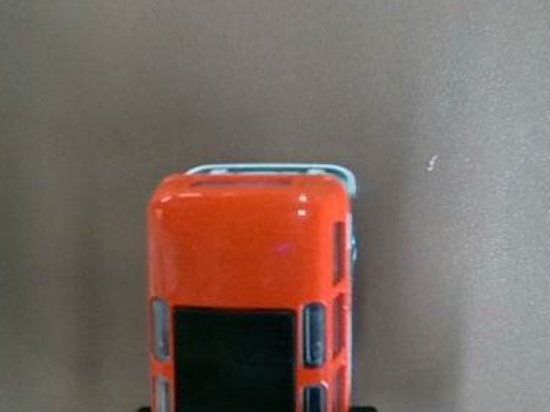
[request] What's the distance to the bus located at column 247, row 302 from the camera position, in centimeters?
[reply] 12.6cm
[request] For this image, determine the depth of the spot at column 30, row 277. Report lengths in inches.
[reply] 7.4in
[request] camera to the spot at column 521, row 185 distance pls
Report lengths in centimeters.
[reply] 16.1cm
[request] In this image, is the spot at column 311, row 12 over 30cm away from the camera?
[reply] no
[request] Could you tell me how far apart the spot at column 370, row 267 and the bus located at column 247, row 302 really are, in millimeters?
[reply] 56mm
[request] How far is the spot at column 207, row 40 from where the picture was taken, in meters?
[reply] 0.173m
